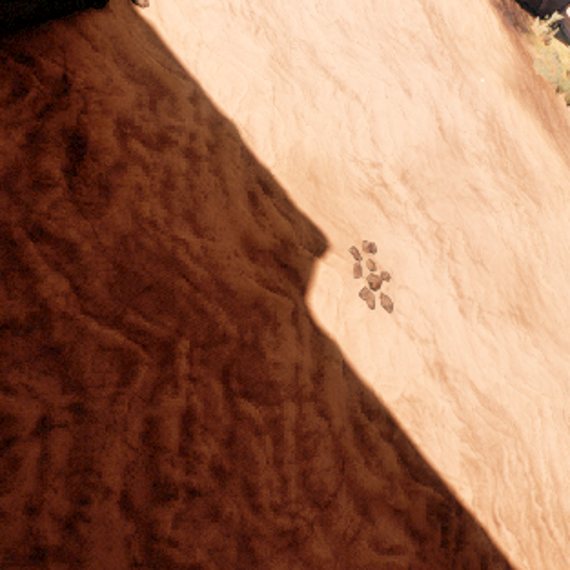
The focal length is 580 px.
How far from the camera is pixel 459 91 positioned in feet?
18.8

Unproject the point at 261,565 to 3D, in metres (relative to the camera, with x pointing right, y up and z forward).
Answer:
(-0.10, -1.15, 2.61)

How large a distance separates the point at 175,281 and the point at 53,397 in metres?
0.76

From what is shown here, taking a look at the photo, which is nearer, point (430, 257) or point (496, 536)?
point (496, 536)

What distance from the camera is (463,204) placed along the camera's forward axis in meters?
4.92

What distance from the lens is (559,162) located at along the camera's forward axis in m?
6.97

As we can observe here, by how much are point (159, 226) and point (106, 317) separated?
0.54 meters

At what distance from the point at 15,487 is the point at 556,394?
4.04 metres

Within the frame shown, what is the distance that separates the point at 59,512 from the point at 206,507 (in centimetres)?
61

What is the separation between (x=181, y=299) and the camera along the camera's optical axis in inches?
109

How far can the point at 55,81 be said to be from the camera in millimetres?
2756

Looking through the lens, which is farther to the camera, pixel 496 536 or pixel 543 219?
pixel 543 219

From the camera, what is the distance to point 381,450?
3.25 metres

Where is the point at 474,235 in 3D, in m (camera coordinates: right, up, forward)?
(1.57, 0.44, 4.83)

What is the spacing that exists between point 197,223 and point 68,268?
0.75 metres

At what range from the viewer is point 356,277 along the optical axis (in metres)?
3.65

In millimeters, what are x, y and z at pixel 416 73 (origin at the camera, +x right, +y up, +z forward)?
(1249, 2032, 5348)

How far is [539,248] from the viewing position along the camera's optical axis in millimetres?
5560

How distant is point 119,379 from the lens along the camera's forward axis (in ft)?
8.08

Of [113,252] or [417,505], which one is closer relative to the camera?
[113,252]

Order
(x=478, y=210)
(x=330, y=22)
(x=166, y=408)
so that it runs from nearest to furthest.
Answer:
(x=166, y=408) → (x=330, y=22) → (x=478, y=210)

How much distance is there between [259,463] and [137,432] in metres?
0.60

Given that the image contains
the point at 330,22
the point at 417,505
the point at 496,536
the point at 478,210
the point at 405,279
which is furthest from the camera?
the point at 478,210
